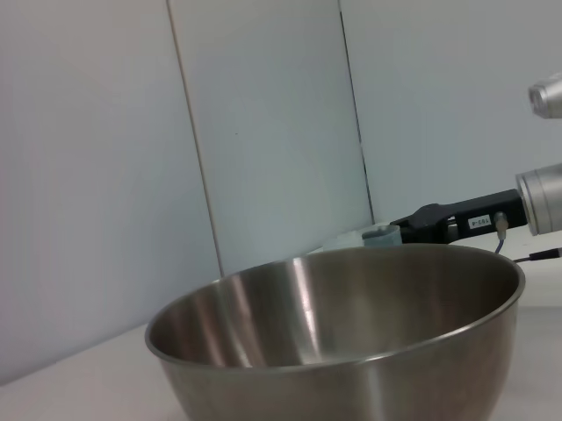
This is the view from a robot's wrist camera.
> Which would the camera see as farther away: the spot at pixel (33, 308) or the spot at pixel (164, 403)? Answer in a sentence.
Between the spot at pixel (33, 308) and the spot at pixel (164, 403), the one lying at greater depth is the spot at pixel (33, 308).
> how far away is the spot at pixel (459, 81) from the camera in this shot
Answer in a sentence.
The photo places the spot at pixel (459, 81) at a depth of 869 mm.
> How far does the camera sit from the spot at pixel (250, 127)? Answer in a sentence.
From where the picture was taken, the spot at pixel (250, 127) is about 816 mm away.
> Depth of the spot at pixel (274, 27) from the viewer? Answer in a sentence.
From the viewpoint of this photo, the spot at pixel (274, 27) is 864 mm away.
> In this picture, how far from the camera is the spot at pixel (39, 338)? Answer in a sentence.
The camera is separated from the spot at pixel (39, 338) by 581 mm.
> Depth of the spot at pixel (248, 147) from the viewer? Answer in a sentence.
The scene depth at the spot at pixel (248, 147) is 812 mm.
